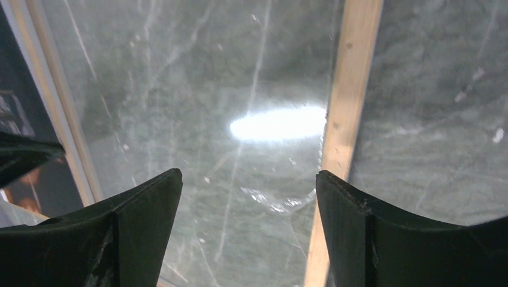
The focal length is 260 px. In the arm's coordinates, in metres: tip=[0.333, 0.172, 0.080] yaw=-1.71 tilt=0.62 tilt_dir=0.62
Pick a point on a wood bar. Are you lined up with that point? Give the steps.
Wood bar: at (346, 74)
Where the gripper would land if lowered vertically: (290, 133)
Gap right in the image ≈ 0.037 m
Gap up in the image ≈ 0.050 m
Image right, in the arm's axes = (cos(yaw), sin(yaw)) = (cos(-1.71), sin(-1.71)) = (-0.139, -0.990)
Image up, in the arm's axes = (-sin(yaw), cos(yaw)) = (0.990, -0.139)
Move = gap right × image right + gap up × image up = 0.037 × (-0.139, -0.990) + 0.050 × (0.990, -0.139) = (0.044, -0.044) m
New position = tip + move = (0.333, 0.172) + (0.044, -0.044) = (0.377, 0.128) m
Distance to move = √(0.044² + (-0.044)²) = 0.062 m
Lined up (within 0.02 m)? 0.062 ≥ 0.02, so no
